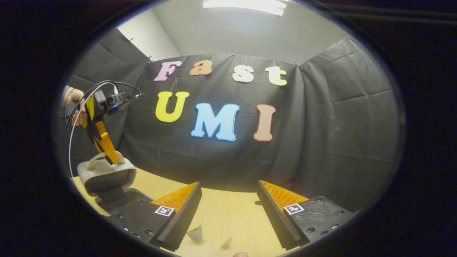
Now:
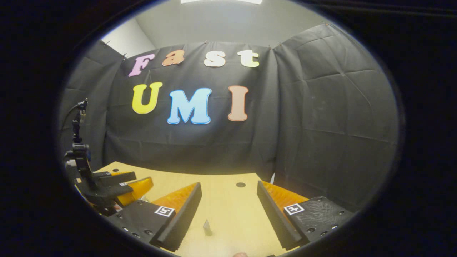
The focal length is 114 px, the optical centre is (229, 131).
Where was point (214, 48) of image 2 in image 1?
[242, 62]
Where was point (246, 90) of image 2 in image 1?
[273, 109]
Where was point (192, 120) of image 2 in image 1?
[217, 135]
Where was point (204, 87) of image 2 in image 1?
[232, 103]
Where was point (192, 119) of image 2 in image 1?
[217, 134]
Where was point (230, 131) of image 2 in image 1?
[253, 151]
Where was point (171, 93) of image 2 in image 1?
[197, 105]
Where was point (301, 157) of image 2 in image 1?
[319, 180]
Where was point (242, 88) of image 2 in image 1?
[270, 107]
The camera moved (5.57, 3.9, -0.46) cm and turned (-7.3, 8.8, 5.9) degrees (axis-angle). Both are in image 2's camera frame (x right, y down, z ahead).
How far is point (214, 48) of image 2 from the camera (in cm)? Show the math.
In image 1: (242, 62)
Lens distortion: too large to triangulate
Depth by eye ≈ 78.9 cm
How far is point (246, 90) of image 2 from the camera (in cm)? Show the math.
In image 1: (273, 109)
Lens distortion: too large to triangulate
Depth by eye ≈ 80.7 cm
